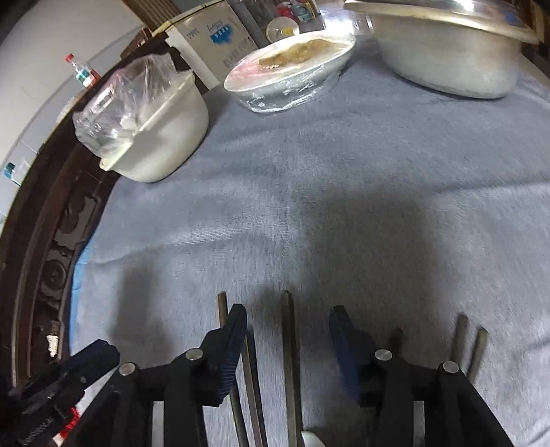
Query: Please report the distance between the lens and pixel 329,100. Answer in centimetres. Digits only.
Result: 22.0
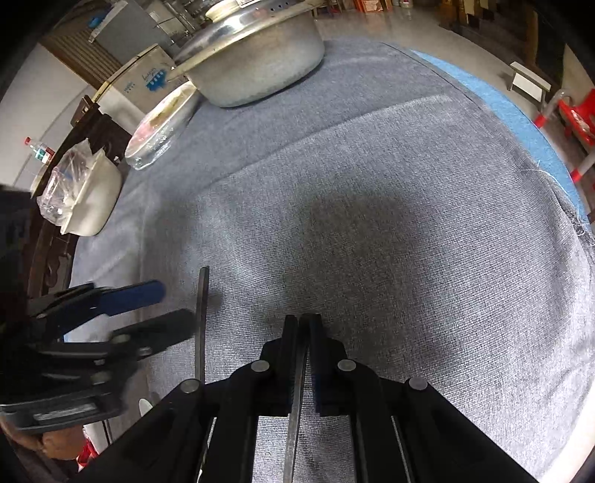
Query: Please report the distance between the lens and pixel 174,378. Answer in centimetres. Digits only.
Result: 14.7
